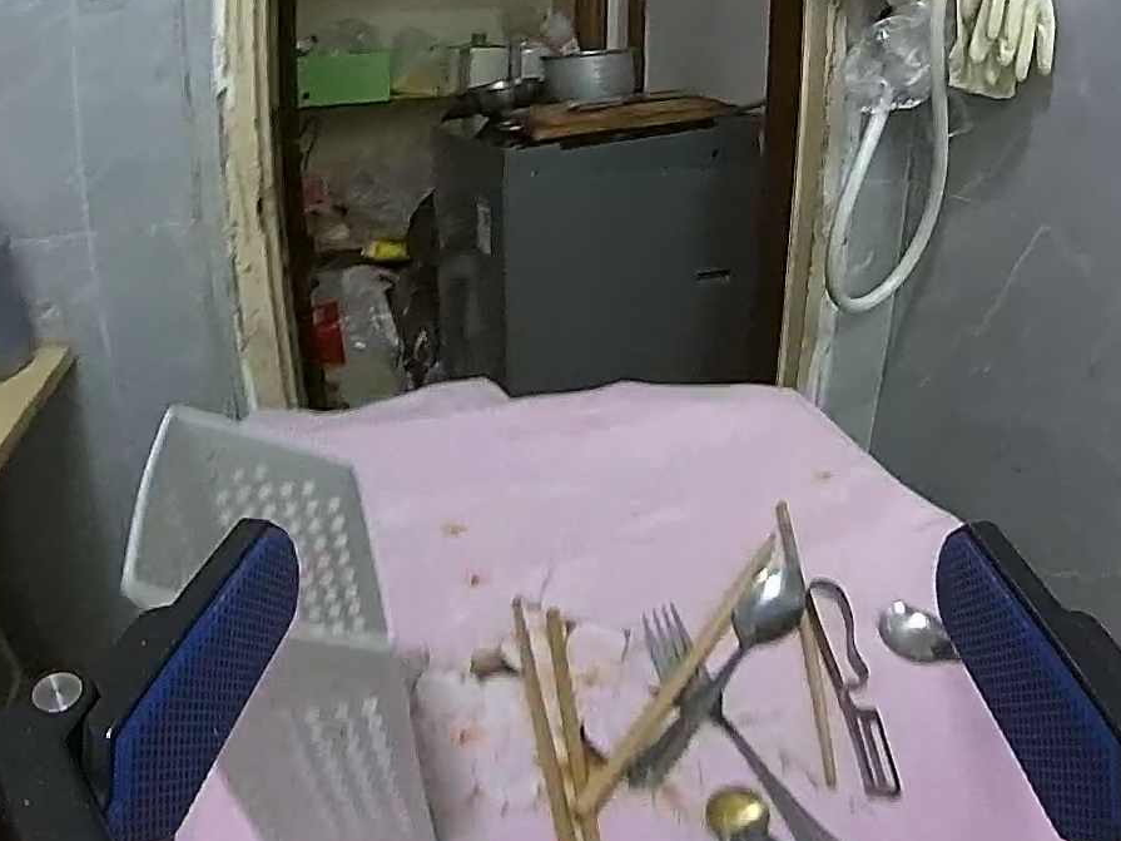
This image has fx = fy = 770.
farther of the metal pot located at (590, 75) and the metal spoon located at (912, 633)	the metal pot
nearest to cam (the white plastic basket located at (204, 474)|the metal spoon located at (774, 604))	the white plastic basket
